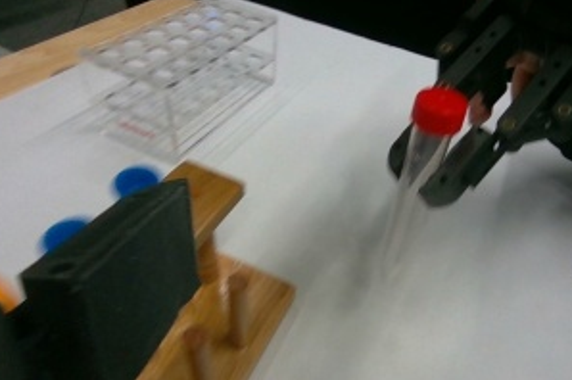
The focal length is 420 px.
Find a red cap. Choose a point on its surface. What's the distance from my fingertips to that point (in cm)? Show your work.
Where the fingertips would meet: at (382, 210), depth ≈ 11.4 cm
Red cap: at (438, 110), depth ≈ 15.9 cm
Ahead = object depth − fingertip depth = 15.9 − 11.4 = 4.5 cm
Right of the fingertips ≈ 2.5 cm
Down from the fingertips ≈ -3.5 cm
Distance = √(ahead² + right² + down²) = √(4.5² + 2.5² + (-3.5)²) = 6.2 cm
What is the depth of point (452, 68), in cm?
20.1
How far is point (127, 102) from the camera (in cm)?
33.6
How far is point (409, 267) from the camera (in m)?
0.290
